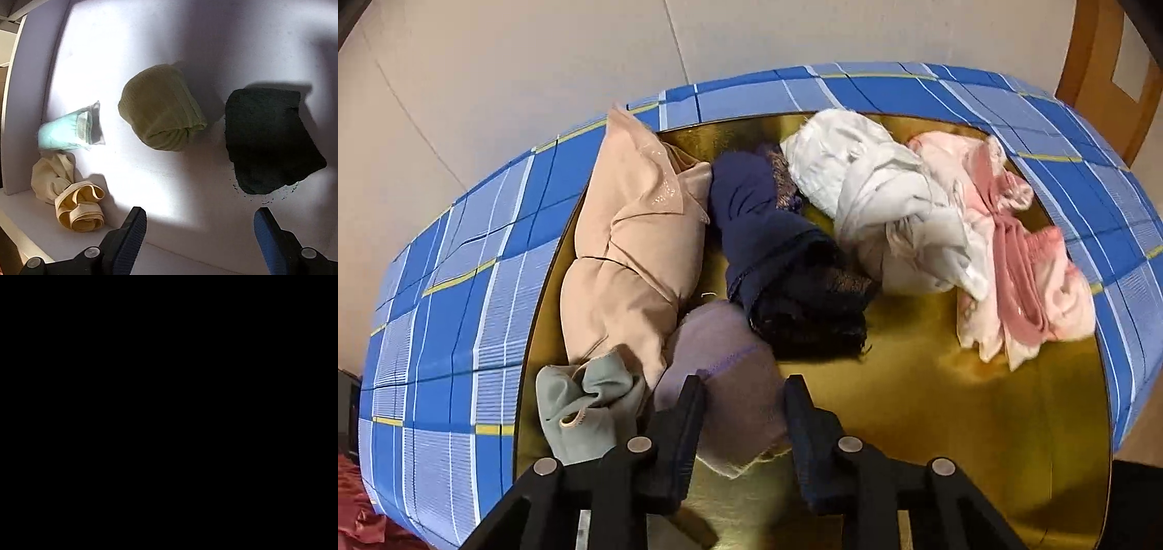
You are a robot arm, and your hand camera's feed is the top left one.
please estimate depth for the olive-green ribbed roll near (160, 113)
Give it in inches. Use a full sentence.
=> The distance between the lens and the olive-green ribbed roll near (160, 113) is 6.1 in.
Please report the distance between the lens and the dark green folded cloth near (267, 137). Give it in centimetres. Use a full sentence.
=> The z-distance from the camera to the dark green folded cloth near (267, 137) is 13.5 cm.
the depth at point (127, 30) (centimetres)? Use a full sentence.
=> Point (127, 30) has a depth from the camera of 22.1 cm.
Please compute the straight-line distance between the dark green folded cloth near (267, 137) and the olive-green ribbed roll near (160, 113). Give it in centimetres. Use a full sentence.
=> Taking depth into account, the dark green folded cloth near (267, 137) and the olive-green ribbed roll near (160, 113) are 7.8 cm apart.
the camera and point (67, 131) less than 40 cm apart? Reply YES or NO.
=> YES
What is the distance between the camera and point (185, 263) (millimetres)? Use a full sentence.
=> Point (185, 263) has a depth from the camera of 190 mm.
